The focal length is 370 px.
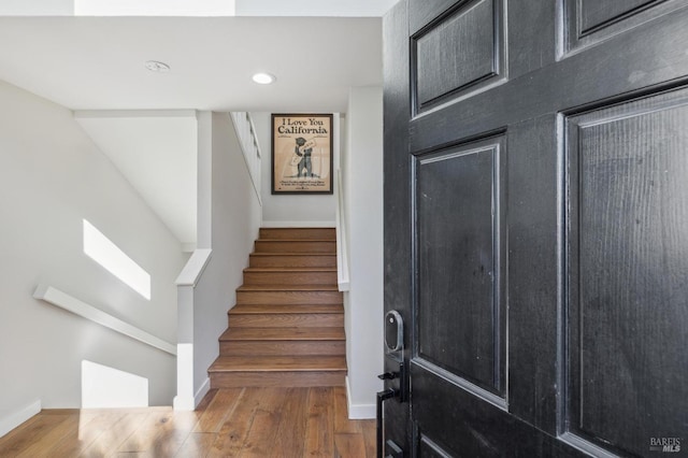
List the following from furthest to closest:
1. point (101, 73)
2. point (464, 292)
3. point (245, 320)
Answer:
1. point (245, 320)
2. point (101, 73)
3. point (464, 292)

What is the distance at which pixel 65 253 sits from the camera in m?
2.64

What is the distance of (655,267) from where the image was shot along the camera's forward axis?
47 centimetres

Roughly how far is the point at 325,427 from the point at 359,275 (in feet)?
3.19

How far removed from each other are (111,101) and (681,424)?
3.16m

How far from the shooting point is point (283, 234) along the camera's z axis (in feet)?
16.0

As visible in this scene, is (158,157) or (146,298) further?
(146,298)

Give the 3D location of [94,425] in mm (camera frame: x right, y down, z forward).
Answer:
(-1578, 1238, 2307)

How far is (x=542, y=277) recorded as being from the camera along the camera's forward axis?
22.8 inches

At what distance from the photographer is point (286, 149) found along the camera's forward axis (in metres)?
5.36

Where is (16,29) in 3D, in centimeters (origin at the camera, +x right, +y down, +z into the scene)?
(-144, -88, 161)

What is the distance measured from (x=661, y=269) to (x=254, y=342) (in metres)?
3.08

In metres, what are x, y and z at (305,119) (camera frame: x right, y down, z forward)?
(-0.56, -1.61, 5.38)

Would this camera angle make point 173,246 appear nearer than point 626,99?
No

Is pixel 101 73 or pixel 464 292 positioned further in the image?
pixel 101 73

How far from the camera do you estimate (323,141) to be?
537 cm

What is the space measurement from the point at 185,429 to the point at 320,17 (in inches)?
95.5

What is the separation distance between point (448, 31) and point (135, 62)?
185cm

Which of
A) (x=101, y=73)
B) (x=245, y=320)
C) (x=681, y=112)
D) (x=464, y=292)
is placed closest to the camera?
(x=681, y=112)

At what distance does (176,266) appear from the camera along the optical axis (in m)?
4.29

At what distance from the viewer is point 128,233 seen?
3414mm

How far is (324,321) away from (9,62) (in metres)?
2.76

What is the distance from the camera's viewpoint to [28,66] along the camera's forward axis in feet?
6.49
